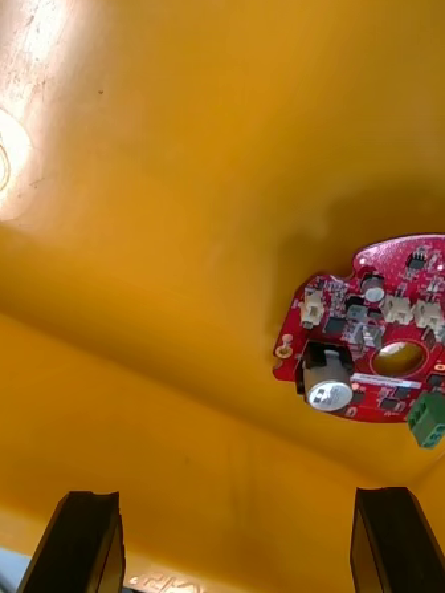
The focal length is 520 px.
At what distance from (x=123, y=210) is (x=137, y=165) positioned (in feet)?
0.052

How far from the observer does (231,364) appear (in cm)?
20.0

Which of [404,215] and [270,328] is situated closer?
[404,215]

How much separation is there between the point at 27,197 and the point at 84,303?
42mm

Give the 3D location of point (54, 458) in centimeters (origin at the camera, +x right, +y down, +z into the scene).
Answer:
(-4.9, 4.8, 15.9)

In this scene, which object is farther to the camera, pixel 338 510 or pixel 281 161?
pixel 338 510

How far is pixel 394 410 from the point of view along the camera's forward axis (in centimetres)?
20.7

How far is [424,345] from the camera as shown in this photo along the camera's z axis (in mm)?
183

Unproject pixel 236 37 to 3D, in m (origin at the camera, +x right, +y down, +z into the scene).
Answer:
(0.004, -0.072, 0.140)

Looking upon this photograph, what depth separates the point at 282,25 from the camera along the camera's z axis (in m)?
0.138

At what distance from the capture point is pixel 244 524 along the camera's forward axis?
17.7 cm

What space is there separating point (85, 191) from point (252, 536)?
0.124 m

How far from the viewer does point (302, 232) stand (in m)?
0.171

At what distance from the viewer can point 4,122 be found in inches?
5.99

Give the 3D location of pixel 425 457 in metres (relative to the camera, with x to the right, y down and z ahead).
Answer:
(0.089, 0.070, 0.228)

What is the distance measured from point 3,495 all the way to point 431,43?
0.561ft

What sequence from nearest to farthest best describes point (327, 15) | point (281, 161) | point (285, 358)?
point (327, 15) → point (281, 161) → point (285, 358)

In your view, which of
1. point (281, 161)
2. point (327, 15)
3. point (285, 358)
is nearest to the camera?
point (327, 15)

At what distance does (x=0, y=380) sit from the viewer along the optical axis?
0.169m

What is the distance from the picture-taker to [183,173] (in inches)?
6.31

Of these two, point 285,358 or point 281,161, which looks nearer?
point 281,161

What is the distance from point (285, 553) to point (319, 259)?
0.322ft

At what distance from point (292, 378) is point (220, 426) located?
3.5cm
